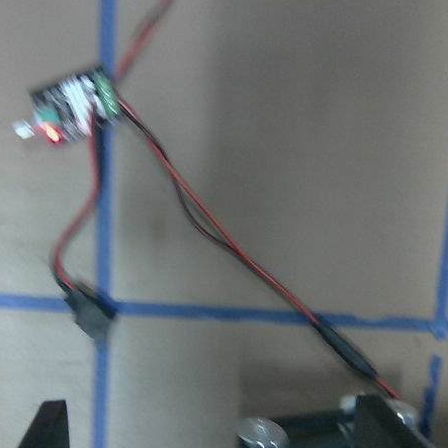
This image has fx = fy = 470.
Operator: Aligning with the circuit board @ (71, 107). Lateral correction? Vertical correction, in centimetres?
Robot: 7.6 centimeters to the left; 12.5 centimeters up.
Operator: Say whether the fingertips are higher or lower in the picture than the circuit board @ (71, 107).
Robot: Lower.
